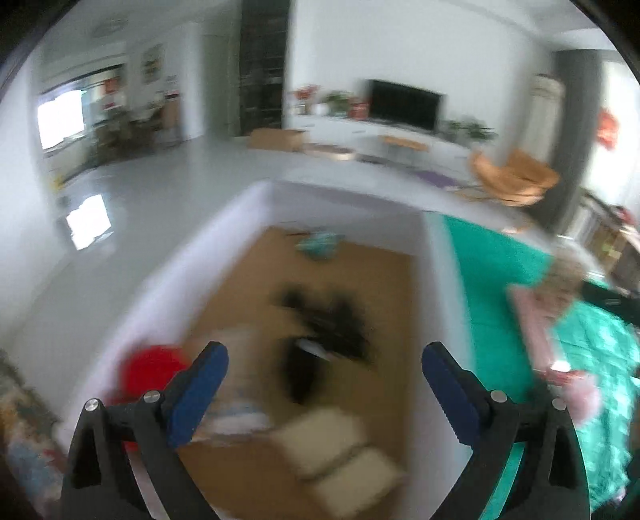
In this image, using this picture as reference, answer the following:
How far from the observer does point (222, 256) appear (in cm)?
38.2

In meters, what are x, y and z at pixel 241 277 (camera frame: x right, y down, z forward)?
(-0.133, 0.009, 0.383)

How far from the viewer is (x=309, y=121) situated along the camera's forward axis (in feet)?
9.016

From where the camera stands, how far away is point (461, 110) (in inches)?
84.36

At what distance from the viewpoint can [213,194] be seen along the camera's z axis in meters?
1.940

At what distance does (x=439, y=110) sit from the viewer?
2.248 meters

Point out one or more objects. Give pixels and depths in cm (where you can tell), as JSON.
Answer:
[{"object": "tan fuzzy mass", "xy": [564, 275]}, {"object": "open white-walled box", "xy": [208, 256], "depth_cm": 34.9}, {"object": "green cloth", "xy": [499, 256], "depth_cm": 47.7}]

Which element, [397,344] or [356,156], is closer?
[397,344]

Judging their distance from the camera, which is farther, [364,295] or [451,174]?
[451,174]

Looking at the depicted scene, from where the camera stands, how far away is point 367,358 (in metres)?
0.292

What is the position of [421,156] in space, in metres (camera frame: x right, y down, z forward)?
(1.168, -1.377, 2.556)

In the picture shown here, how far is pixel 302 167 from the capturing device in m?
2.419

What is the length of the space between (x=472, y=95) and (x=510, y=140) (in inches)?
28.75

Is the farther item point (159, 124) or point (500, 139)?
point (159, 124)

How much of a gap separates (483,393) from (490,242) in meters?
0.589

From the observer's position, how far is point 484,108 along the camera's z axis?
1994 millimetres

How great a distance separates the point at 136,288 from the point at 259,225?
119.0 cm

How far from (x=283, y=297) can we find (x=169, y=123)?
13.770 feet
